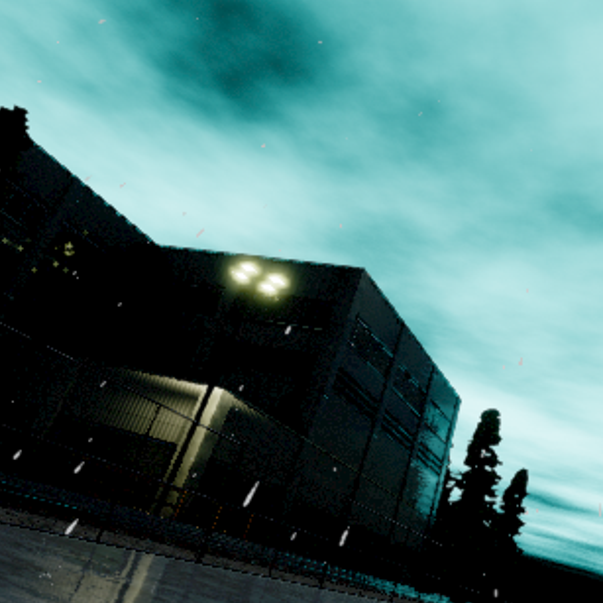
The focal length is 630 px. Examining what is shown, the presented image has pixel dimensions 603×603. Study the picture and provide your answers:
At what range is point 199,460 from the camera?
2753 centimetres

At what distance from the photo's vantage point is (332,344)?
3606 centimetres

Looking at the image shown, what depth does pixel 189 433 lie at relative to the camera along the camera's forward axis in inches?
1025

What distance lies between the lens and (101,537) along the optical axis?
36.8ft

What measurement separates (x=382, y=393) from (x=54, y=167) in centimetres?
2412

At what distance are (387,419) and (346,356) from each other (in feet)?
27.9

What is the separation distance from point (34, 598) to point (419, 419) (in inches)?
1810

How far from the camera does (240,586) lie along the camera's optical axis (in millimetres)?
9903

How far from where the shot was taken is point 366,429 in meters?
41.1

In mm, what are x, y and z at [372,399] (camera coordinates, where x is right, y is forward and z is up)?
(4906, 41250, -6088)

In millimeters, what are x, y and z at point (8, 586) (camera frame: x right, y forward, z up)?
(-1795, 4830, -1778)

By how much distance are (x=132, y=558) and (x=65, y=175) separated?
112 ft

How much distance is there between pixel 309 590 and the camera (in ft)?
44.7

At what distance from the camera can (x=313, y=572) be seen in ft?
60.9

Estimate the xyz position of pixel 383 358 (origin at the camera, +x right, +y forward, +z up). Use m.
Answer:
(5.83, 42.32, -3.65)

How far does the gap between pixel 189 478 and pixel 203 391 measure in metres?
3.34

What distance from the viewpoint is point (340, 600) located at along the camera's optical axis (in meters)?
13.6

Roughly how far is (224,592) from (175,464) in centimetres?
1773
